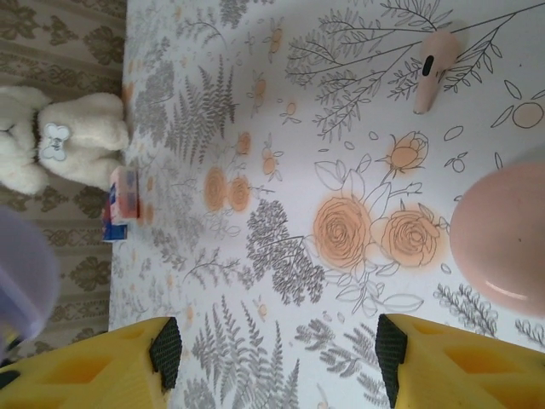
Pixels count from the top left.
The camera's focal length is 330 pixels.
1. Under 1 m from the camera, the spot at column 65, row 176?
yes
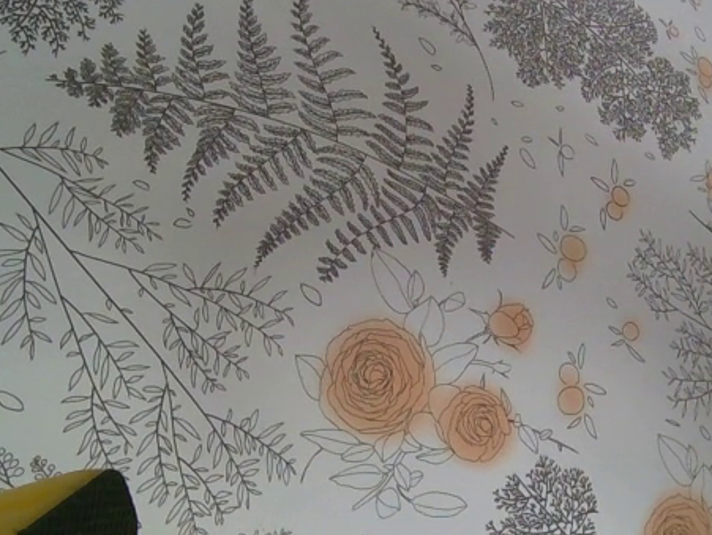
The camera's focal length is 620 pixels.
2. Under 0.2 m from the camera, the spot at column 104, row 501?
yes
